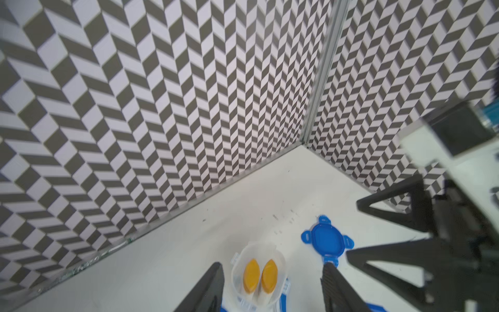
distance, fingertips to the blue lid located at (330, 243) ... 38.7 cm.
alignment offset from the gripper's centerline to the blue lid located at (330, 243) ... Right: 15.8 cm; down: 25.9 cm.
